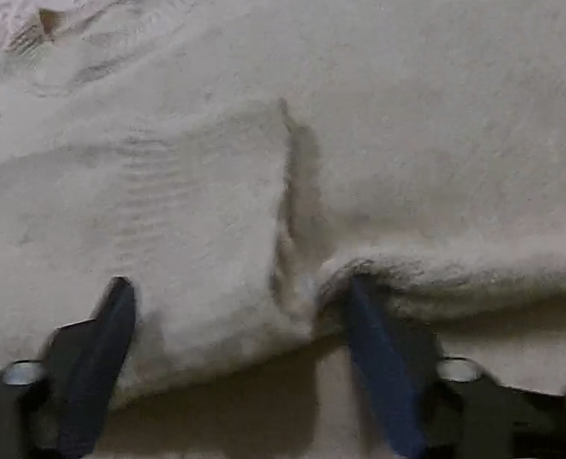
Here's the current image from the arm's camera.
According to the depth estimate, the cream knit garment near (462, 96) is 154 millimeters from the camera.
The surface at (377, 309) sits 102 millimeters from the camera.
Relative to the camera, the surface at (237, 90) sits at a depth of 192 millimeters.
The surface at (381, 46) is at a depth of 174 millimeters.
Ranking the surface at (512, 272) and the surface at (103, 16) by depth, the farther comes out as the surface at (103, 16).
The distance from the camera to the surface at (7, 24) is 318 millimeters.
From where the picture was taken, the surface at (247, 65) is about 196 millimeters away.
